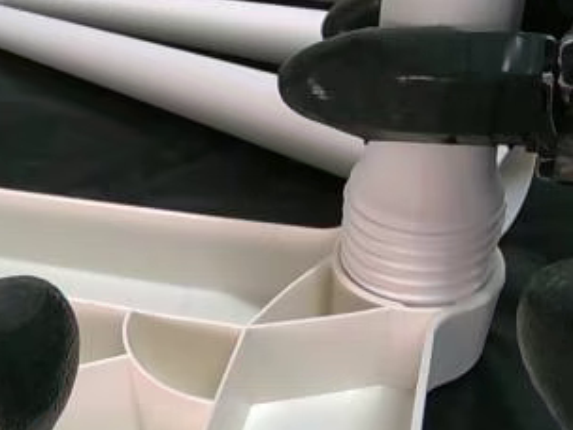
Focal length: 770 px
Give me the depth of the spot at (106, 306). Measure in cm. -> 23.0
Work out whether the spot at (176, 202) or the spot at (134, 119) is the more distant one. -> spot at (134, 119)
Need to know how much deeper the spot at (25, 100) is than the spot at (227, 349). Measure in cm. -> 19.5
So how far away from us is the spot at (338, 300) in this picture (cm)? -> 24.2
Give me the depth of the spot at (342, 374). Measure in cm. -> 22.3
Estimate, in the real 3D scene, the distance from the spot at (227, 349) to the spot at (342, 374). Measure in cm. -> 3.4
